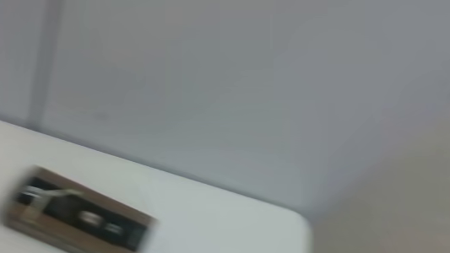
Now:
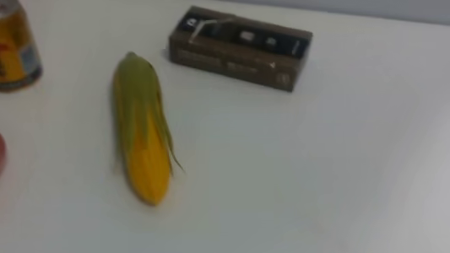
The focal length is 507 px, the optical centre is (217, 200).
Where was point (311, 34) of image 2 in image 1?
[155, 220]
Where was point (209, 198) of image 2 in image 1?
out of view
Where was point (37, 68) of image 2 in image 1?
out of view
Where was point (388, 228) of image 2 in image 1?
out of view
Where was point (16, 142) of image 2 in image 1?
out of view
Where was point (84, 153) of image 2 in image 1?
out of view
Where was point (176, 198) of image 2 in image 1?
out of view
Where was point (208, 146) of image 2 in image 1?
out of view
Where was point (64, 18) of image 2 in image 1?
out of view
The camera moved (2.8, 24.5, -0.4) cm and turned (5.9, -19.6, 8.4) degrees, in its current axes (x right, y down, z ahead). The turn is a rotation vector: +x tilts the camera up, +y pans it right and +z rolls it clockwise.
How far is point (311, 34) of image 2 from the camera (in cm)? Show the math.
Same point in image 1: (155, 220)
Lens distortion: small
With the camera's turn undone = (155, 220) rotated by (-5.9, 19.6, -8.4) degrees = (338, 270)
Shift in y = 270 - 34 = 236 px
Pixels from centre = 270 - 200 = 70 px
Depth = (focal length * move down - pixels from centre * move ahead) / shift = (507 * 24.5 - 70 * (-0.4)) / 236 = (12421.5 - (-28)) / 236 = 12449.5 / 236 = 52.8 cm
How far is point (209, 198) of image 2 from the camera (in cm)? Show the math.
Same point in image 1: out of view, so can't triangulate
Depth by eye ≈ 44.1 cm
